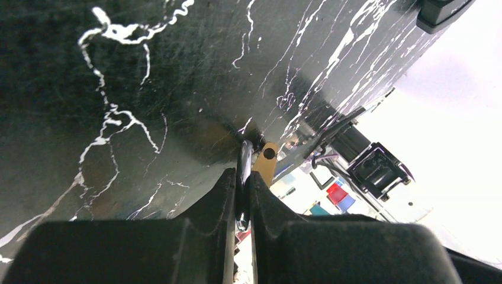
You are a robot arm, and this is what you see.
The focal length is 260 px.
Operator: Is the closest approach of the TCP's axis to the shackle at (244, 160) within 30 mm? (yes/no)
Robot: Yes
